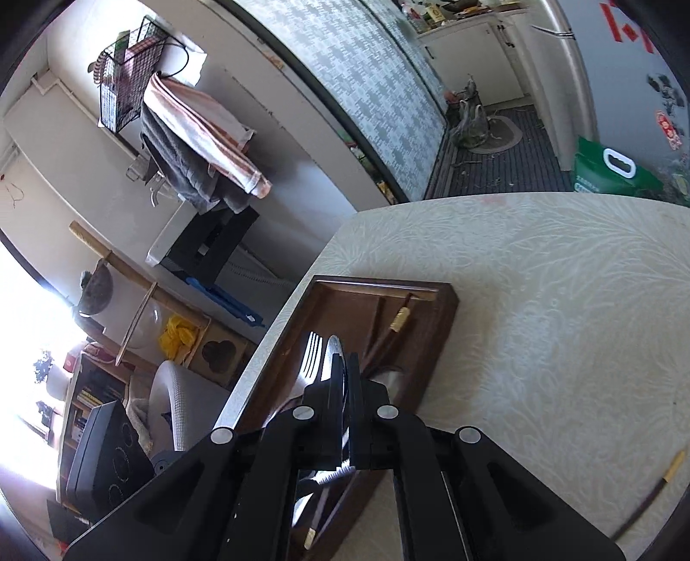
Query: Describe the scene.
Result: A gripper reaches over a brown tray holding a fork and other utensils on a pale patterned table. The view is tilted, with towels hanging on the wall at the left and a bright window beyond. A kitchen area with a fridge and a green bag on the floor is visible at the top right.
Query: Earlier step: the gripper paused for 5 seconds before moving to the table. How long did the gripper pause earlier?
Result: It paused for 5 seconds.
Query: If you measured from the camera, would the point at <279, 300> or the tray at <436, 328> be closer?
Result: The tray at <436, 328>, it seems.
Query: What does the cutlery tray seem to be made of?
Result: It seems to be made of dark brown wood.
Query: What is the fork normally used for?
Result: Picking up and eating food.
